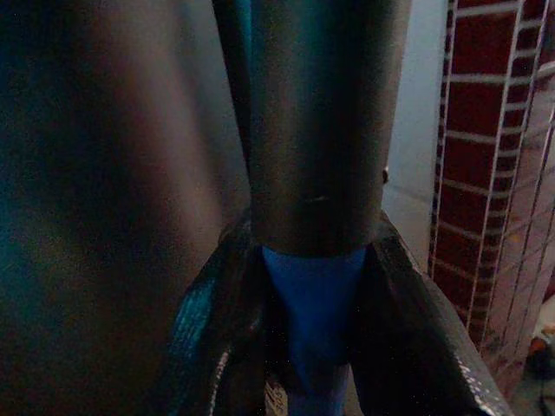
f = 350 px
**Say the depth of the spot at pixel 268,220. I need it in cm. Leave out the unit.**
6.2

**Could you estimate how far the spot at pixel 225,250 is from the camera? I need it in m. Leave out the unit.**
0.067

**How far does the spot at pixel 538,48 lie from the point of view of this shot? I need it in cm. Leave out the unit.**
27.3

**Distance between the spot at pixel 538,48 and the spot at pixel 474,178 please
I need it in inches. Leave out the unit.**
4.7

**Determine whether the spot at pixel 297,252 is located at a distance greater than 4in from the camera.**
nope

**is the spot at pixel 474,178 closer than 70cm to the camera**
yep

